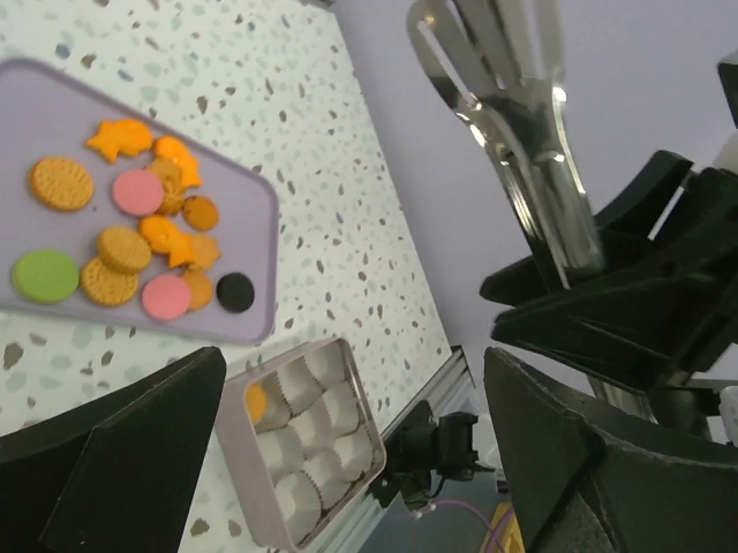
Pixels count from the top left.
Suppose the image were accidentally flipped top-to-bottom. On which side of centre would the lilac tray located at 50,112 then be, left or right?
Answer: left
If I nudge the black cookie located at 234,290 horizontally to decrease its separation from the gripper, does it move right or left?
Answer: right
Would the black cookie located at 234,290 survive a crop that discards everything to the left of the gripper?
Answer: no
